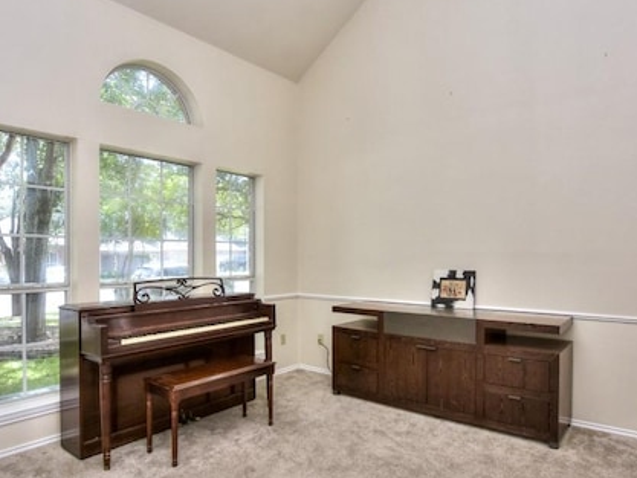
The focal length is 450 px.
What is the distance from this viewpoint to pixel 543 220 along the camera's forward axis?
3242mm

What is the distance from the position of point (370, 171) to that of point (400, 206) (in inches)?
18.6

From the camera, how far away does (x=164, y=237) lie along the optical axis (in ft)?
12.1

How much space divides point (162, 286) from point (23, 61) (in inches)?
66.1

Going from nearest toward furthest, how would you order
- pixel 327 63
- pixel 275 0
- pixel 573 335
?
pixel 573 335 < pixel 275 0 < pixel 327 63

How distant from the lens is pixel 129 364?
9.61ft

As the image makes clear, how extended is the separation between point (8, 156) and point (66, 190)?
37 centimetres

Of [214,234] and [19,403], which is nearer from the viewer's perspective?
[19,403]

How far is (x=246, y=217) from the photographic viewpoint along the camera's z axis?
4.43 meters

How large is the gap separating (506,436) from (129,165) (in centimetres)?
334

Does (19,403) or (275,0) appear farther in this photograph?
(275,0)

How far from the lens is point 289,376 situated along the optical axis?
441cm

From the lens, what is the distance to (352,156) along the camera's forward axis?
172 inches

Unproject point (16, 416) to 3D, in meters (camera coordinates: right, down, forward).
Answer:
(-1.86, 1.09, 2.76)

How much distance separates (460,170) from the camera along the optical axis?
3653mm

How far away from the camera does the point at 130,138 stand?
339 cm

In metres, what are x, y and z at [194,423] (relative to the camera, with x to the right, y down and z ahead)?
(-0.89, 1.34, 3.20)

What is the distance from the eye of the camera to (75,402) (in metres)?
2.73

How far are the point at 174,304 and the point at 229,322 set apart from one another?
0.44 m

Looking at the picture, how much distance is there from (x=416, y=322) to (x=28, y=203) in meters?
3.02

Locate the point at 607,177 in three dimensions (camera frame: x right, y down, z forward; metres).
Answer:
(1.95, -0.41, 3.00)

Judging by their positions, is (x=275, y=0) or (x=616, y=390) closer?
(x=616, y=390)

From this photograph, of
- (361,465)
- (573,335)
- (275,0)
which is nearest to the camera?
(361,465)
